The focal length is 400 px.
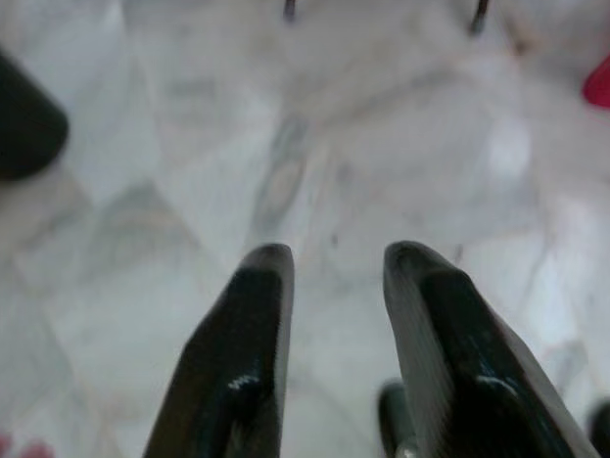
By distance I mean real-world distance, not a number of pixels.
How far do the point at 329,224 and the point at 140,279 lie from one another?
406mm

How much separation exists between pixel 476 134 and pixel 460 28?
0.889 feet

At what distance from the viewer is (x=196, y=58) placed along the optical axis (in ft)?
3.133

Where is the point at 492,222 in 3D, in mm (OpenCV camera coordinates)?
(361, -13, 752)

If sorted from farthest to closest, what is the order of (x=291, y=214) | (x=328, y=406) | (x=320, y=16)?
(x=320, y=16), (x=291, y=214), (x=328, y=406)

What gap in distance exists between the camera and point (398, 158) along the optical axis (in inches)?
32.52

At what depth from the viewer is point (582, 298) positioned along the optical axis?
2.189ft

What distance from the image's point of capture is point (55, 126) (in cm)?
88.1

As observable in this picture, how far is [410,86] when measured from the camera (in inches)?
34.35

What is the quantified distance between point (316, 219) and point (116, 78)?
633 millimetres

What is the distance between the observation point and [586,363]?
0.632 m

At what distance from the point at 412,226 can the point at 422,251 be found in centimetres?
70.2

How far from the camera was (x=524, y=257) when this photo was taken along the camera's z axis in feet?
2.322

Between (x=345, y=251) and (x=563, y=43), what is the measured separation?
69.4cm

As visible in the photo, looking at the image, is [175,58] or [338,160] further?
[175,58]

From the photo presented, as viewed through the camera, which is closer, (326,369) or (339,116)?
(326,369)

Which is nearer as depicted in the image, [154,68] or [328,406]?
[328,406]

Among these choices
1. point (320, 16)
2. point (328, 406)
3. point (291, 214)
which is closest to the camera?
point (328, 406)

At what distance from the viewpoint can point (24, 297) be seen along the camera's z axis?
855mm

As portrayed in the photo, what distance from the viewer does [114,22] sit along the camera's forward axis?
3.395ft

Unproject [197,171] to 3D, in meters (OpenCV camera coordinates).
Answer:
(-0.234, -0.125, 0.859)

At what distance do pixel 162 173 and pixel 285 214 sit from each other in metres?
0.301

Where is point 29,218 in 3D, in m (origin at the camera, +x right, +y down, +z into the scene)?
(-0.627, -0.024, 0.901)
